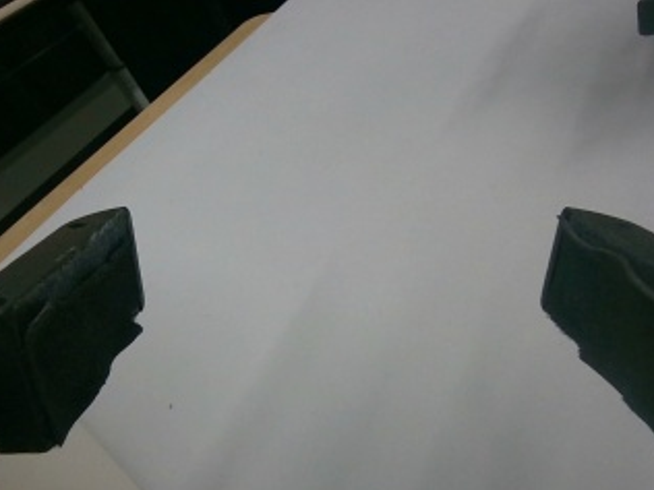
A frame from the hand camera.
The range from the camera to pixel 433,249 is 9.0 in.
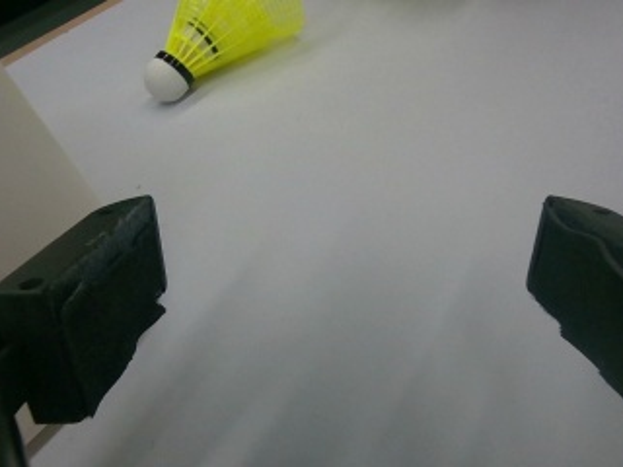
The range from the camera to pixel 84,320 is 2.7 in.
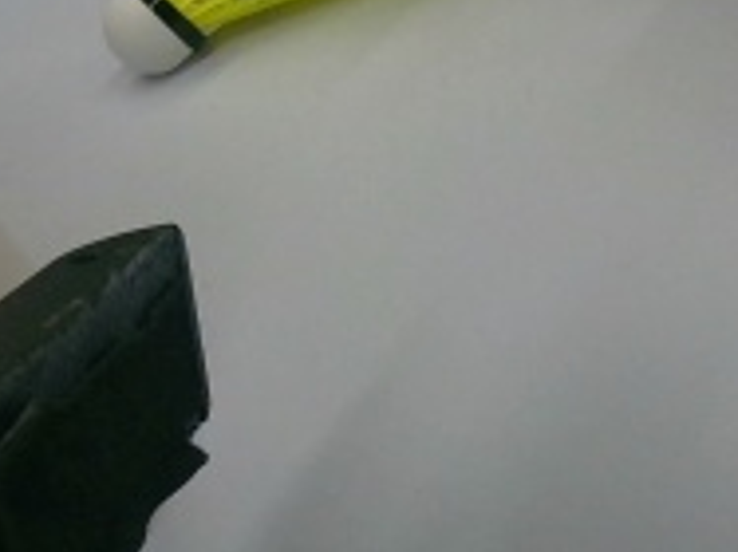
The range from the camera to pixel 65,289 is 3.5 in.
